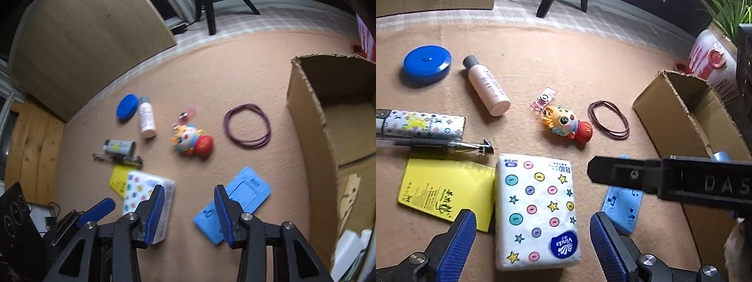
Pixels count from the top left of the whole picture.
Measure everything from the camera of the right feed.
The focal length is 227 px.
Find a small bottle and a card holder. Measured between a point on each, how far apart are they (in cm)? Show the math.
Small bottle: at (486, 87), depth: about 18.8 cm
Card holder: at (620, 208), depth: about 18.2 cm
Gap across the image: about 15.6 cm
Depth gap = 18.8 - 18.2 = 0.6 cm
Total distance = sqrt(gap across the image^2 + depth gap^2) = sqrt(15.6^2 + 0.6^2) = 15.6 cm
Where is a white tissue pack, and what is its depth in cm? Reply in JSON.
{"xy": [538, 212], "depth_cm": 13.7}
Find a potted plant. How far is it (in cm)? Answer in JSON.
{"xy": [712, 58], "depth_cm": 28.0}
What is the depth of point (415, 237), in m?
0.131
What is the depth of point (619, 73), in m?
0.301
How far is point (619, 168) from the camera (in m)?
0.127
